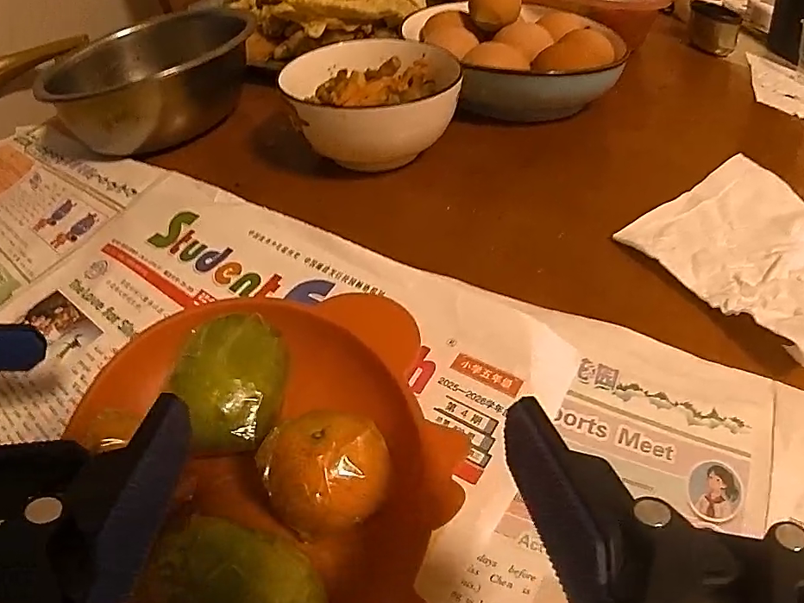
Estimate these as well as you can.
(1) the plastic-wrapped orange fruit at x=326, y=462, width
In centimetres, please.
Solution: Around 3.9cm across.
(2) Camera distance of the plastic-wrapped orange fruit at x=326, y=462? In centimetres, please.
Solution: Its depth is about 14.8cm.
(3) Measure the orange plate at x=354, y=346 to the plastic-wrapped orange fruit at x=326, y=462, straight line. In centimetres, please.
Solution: Roughly 5.7cm in a straight line.
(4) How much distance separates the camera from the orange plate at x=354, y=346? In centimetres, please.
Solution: 19.6cm or so.
